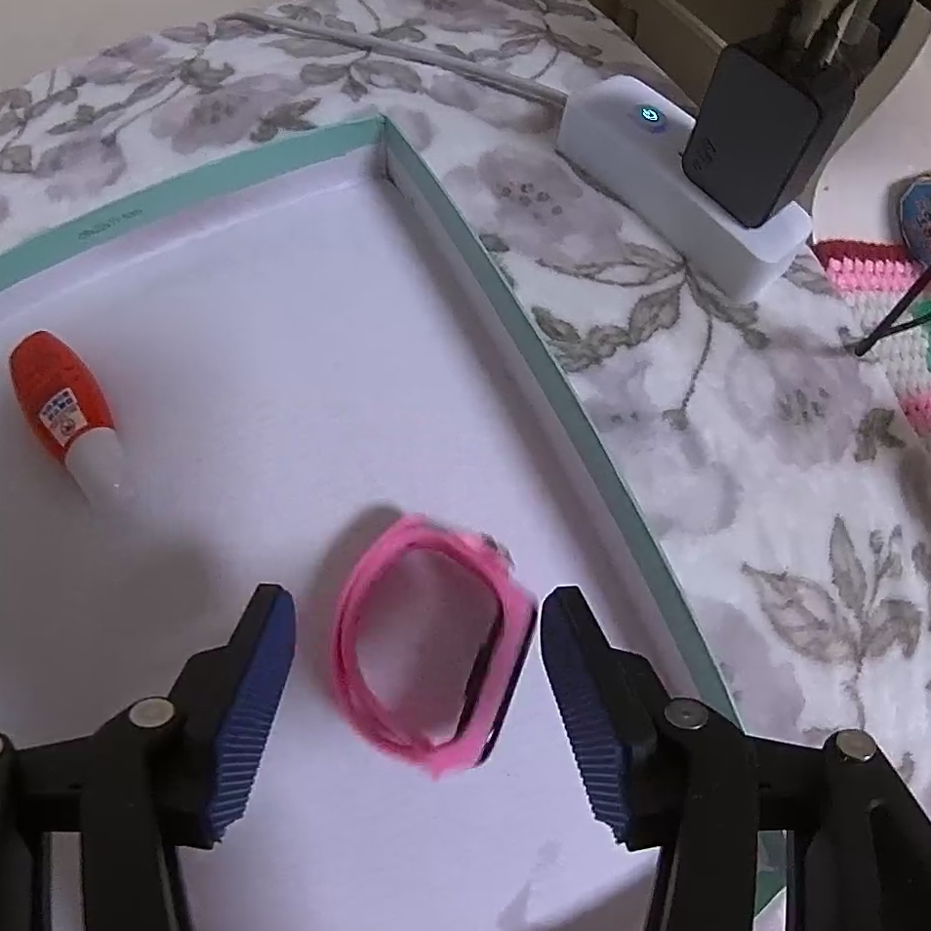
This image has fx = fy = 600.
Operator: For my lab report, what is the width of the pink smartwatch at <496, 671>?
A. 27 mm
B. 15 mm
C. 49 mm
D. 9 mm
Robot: C.
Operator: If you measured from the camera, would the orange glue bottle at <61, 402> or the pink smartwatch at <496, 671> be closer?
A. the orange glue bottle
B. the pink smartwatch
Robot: B.
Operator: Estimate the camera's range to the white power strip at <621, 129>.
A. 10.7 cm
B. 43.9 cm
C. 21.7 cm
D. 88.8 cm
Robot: C.
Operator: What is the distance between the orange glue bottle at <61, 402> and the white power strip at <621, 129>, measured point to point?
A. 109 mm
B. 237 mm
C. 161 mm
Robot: B.
